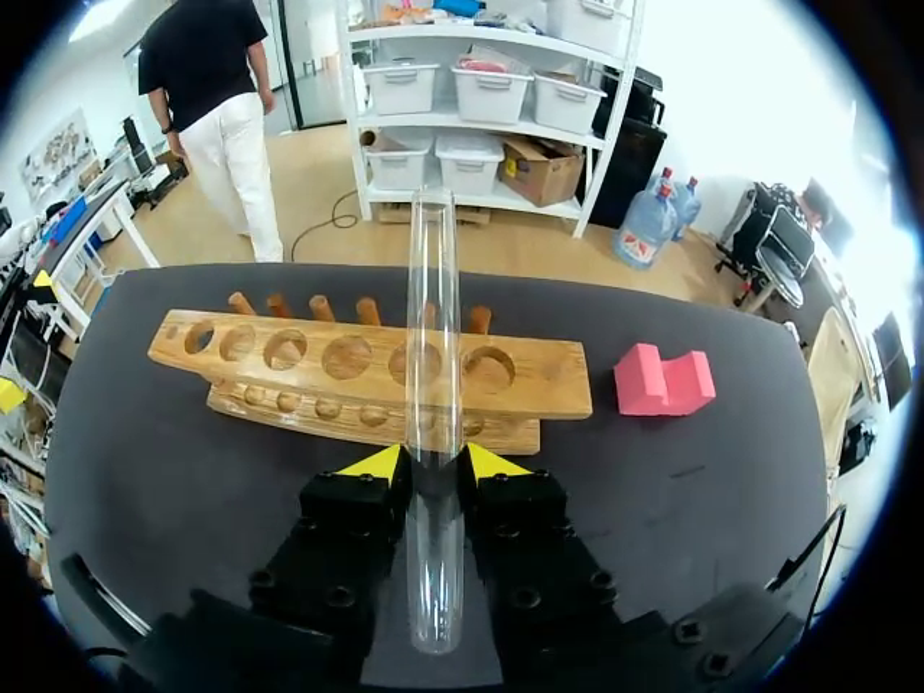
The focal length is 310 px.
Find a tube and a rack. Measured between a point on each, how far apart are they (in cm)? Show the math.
Tube: at (435, 533), depth: about 8.9 cm
Rack: at (435, 121), depth: about 103.6 cm
Gap in the image plane: about 95.0 cm
Depth gap = 103.6 - 8.9 = 94.7 cm
Total distance = sqrt(gap in the image plane^2 + depth gap^2) = sqrt(95.0^2 + 94.7^2) = 134.1 cm
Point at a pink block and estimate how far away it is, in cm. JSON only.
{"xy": [653, 386], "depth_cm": 17.1}
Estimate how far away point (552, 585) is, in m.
0.045
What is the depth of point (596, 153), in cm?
120.9
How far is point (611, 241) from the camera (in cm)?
150.1
